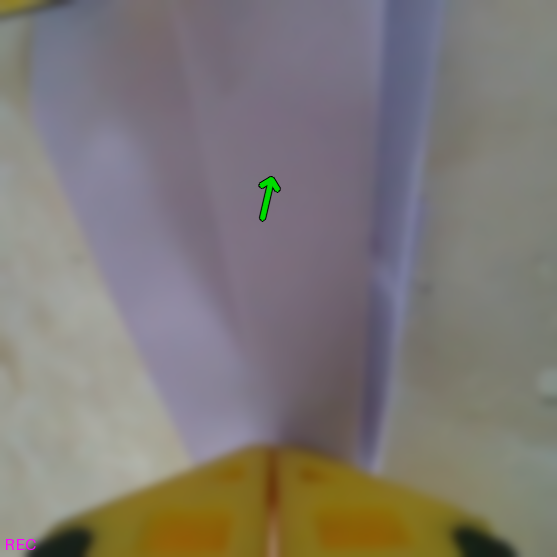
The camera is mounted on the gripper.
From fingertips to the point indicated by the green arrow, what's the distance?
Around 5.0 centimetres to the point indicated by the green arrow.

